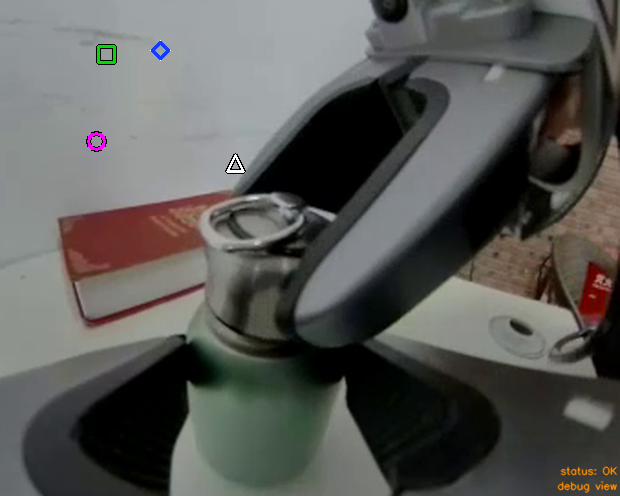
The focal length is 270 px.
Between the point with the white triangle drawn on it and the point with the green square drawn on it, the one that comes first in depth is the point with the green square drawn on it.
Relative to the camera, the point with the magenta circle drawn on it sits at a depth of 278 millimetres.
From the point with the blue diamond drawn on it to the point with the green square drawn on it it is 88 millimetres.
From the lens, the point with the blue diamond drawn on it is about 306 millimetres away.
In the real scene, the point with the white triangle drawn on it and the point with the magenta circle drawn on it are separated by 291 millimetres, point to point.
